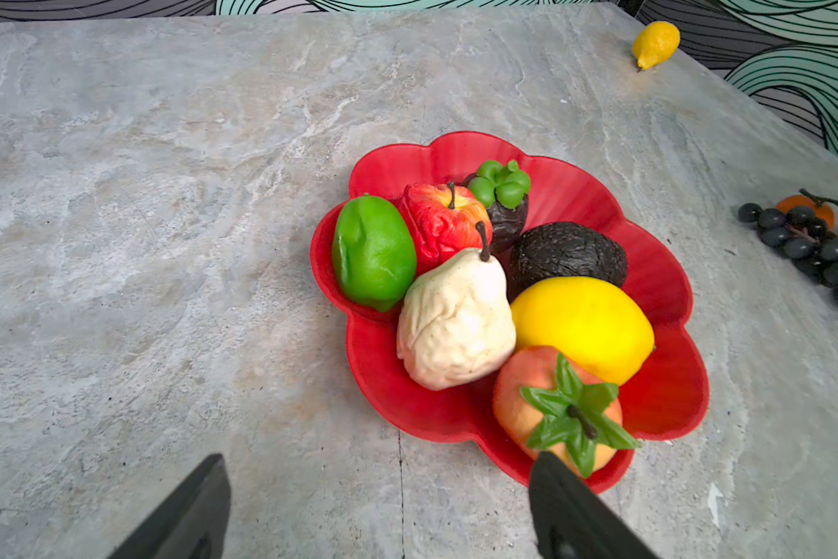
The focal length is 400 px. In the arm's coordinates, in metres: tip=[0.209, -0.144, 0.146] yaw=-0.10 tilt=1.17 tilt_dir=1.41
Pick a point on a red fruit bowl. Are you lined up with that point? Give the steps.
Red fruit bowl: pixel (665, 396)
Going straight down, the gripper lands at: (340, 540)
Error right in the image ≈ 0.183 m
Error up in the image ≈ 0.060 m
Image right, in the arm's axes = (cos(yaw), sin(yaw)) = (cos(-0.10), sin(-0.10)) = (0.995, -0.100)
Image up, in the arm's axes = (-sin(yaw), cos(yaw)) = (0.100, 0.995)
Move = error right * image right + error up * image up = 0.183 * (0.995, -0.100) + 0.060 * (0.100, 0.995) = (0.188, 0.041) m
Target = tip + move = (0.209, -0.144) + (0.188, 0.041) = (0.397, -0.103) m
Distance to move = sqrt(0.188^2 + 0.041^2) = 0.192 m
Lined up (within 0.02 m)? 0.192 >= 0.02, so no
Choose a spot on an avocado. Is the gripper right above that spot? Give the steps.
Avocado: pixel (559, 248)
Going straight down, the gripper lands at: (340, 540)
Error right in the image ≈ 0.139 m
Error up in the image ≈ 0.149 m
Image right, in the arm's axes = (cos(yaw), sin(yaw)) = (cos(-0.10), sin(-0.10)) = (0.995, -0.100)
Image up, in the arm's axes = (-sin(yaw), cos(yaw)) = (0.100, 0.995)
Move = error right * image right + error up * image up = 0.139 * (0.995, -0.100) + 0.149 * (0.100, 0.995) = (0.153, 0.134) m
Target = tip + move = (0.209, -0.144) + (0.153, 0.134) = (0.362, -0.010) m
Distance to move = sqrt(0.153^2 + 0.134^2) = 0.203 m
Lined up (within 0.02 m)? 0.203 >= 0.02, so no
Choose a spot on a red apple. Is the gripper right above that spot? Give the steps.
Red apple: pixel (441, 211)
Going straight down, the gripper lands at: (340, 540)
Error right in the image ≈ 0.051 m
Error up in the image ≈ 0.152 m
Image right, in the arm's axes = (cos(yaw), sin(yaw)) = (cos(-0.10), sin(-0.10)) = (0.995, -0.100)
Image up, in the arm's axes = (-sin(yaw), cos(yaw)) = (0.100, 0.995)
Move = error right * image right + error up * image up = 0.051 * (0.995, -0.100) + 0.152 * (0.100, 0.995) = (0.066, 0.146) m
Target = tip + move = (0.209, -0.144) + (0.066, 0.146) = (0.275, 0.002) m
Distance to move = sqrt(0.066^2 + 0.146^2) = 0.160 m
Lined up (within 0.02 m)? 0.160 >= 0.02, so no
